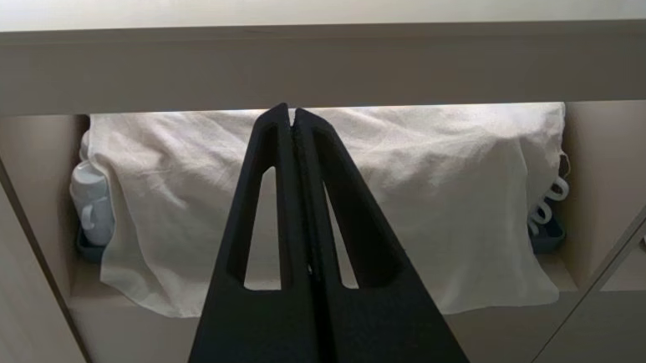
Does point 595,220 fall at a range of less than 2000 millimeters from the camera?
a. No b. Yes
b
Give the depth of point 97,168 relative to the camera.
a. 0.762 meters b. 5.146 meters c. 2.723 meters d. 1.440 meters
a
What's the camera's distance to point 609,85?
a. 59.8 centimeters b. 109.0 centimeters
a
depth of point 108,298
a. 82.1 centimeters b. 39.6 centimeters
a
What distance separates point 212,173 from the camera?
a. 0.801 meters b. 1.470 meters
a
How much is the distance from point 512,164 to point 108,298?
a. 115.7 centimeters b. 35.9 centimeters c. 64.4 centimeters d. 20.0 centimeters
c
